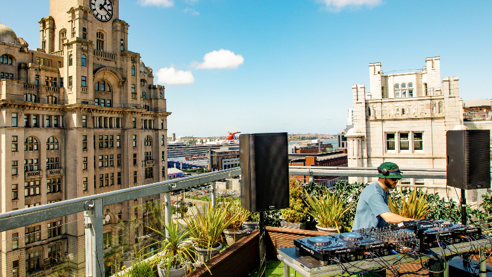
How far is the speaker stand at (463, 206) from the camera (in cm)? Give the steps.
Edges: (462, 188), (464, 224)
Real span: about 37.3 cm
Apparent span = sqrt((464 - 462)^2 + (224 - 188)^2) = 36 px
Focal length: about 330 px
Depth = focal length * real span / apparent span = 330 * 37.3 / 36 = 341.9 cm
